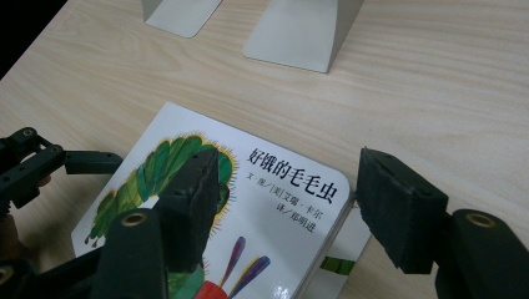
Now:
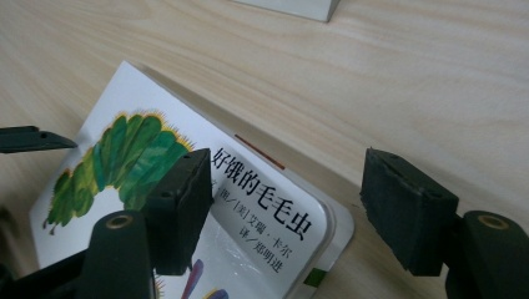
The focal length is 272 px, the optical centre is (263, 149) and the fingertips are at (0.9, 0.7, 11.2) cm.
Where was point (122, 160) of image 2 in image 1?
[166, 173]
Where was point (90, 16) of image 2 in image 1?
[123, 69]
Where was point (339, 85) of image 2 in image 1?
[340, 116]
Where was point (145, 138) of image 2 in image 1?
[187, 153]
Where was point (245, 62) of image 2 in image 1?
[264, 102]
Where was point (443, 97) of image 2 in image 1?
[415, 122]
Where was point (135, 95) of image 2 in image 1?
[177, 124]
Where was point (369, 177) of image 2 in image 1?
[364, 176]
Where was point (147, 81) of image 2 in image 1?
[188, 112]
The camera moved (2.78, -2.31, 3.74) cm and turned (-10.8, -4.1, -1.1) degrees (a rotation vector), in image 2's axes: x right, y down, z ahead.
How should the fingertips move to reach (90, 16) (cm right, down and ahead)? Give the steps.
In image 1: (123, 69)
Lens distortion: small
With the camera's turn undone = (123, 69) rotated by (10.8, 4.1, 1.1) degrees = (139, 11)
Shift in x = 139 - 90 = 49 px
Pixels from centre = 139 - 263 = -124 px
Depth = (focal length * move right - pixels from centre * move ahead) / shift = (272 * 2.78 - (-124) * 3.74) / 49 = (756.16 - (-463.76)) / 49 = 1219.92 / 49 = 24.9 cm
Right of the camera ≈ -16.1 cm
Down from the camera ≈ -12.3 cm
From the fingertips = (right, down, depth) - fingertips = (-16.1, -12.3, 24.9) - (0.9, 0.7, 11.2) = (-17.0, -13.0, 13.7) cm
Is that point where the fingertips would close? no
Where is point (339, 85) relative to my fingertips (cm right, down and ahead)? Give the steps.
In image 1: (340, 116)
Lens distortion: small
With the camera's turn undone = (340, 116) rotated by (10.8, 4.1, 1.1) degrees = (367, 62)
Shift in x = 367 - 339 = 28 px
Pixels from centre = 367 - 263 = 104 px
Depth = (focal length * move right - pixels from centre * move ahead) / shift = (272 * 2.78 - 104 * 3.74) / 28 = (756.16 - 388.96) / 28 = 367.2 / 28 = 13.1 cm
Right of the camera = (x - centre x) * depth / focal length = (339 - 263) * 13.1 / 272 = 3.7 cm
Down from the camera = (y - centre y) * depth / focal length = (85 - 149) * 13.1 / 272 = -3.1 cm
From the fingertips = (right, down, depth) - fingertips = (3.7, -3.1, 13.1) - (0.9, 0.7, 11.2) = (2.8, -3.8, 1.9) cm
Is that point where the fingertips would close? no
